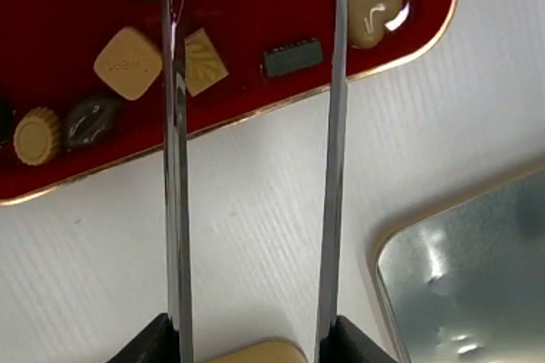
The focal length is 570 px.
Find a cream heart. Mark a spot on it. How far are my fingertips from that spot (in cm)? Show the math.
Where the fingertips would meet: at (251, 327), depth ≈ 14.9 cm
Cream heart: at (375, 5), depth ≈ 24.3 cm
Forward = object depth - fingertip depth = 24.3 - 14.9 = 9.4 cm
Right of the fingertips ≈ 5.2 cm
Down from the fingertips ≈ -12.8 cm
Distance = √(forward² + right² + down²) = √(9.4² + 5.2² + (-12.8)²) = 16.7 cm
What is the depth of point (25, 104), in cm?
25.2
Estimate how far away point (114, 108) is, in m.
0.248
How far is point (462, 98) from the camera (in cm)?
27.5
